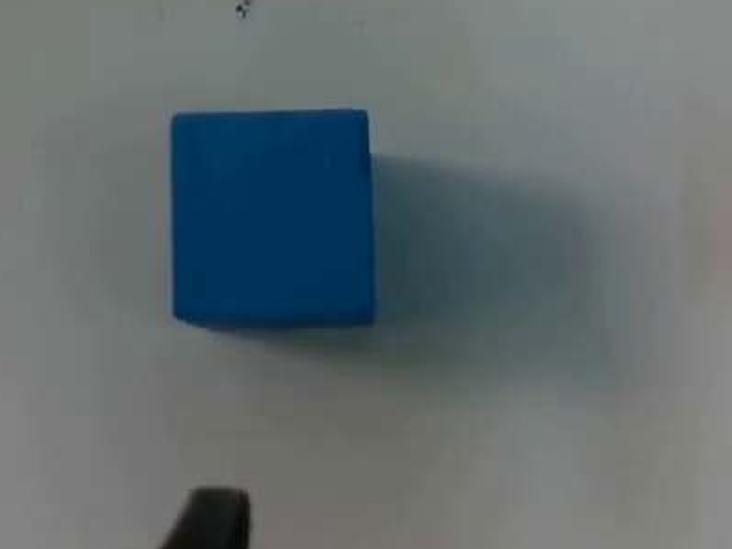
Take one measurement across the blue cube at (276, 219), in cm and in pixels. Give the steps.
Real size ≈ 4.7 cm
Edges: (173, 222), (371, 217)
Size in the image = sqrt((371 - 173)^2 + (222 - 217)^2) = 198 px
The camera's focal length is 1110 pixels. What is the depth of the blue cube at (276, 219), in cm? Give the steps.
Distance from the camera = focal length * real size / size in the image = 1110 * 4.7 / 198 = 26.3 cm
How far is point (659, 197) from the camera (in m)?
0.308
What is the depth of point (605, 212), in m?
0.309
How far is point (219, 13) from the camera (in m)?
0.326
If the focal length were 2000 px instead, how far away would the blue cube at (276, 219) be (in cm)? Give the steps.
Distance from the camera = focal length * real size / size in the image = 2000 * 4.7 / 198 = 47.5 cm
